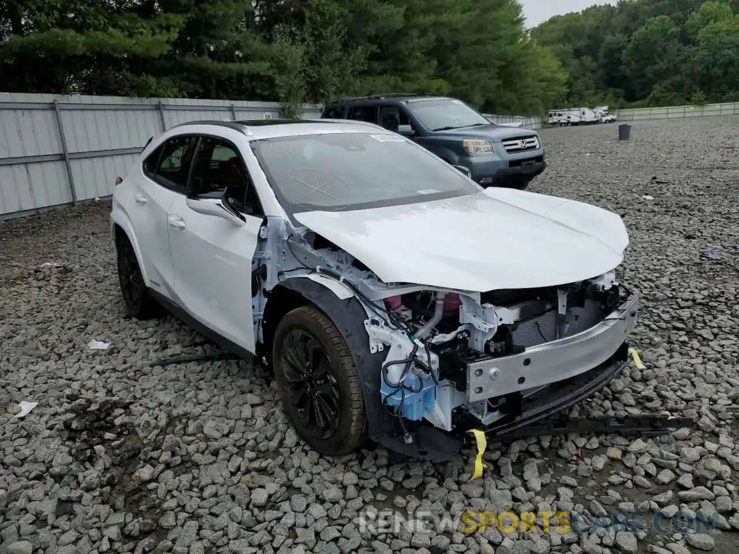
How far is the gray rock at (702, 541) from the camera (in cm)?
253.5
